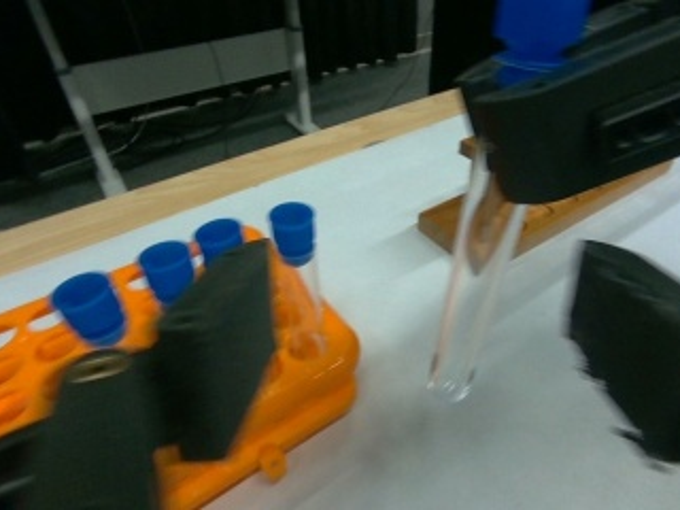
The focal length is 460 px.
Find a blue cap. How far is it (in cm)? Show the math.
Position in the image: (83, 298)
Edges: (70, 279), (120, 337)
Apparent span = √((120 − 70)² + (337 − 279)²) = 77 px
True span ≈ 2.2 cm
Depth = focal length × true span / apparent span = 460 × 2.2 / 77 = 13.1 cm
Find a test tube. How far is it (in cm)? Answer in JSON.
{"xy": [491, 219], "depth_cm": 10.7}
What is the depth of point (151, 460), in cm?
5.0
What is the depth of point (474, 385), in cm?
24.3
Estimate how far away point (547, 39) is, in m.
0.09
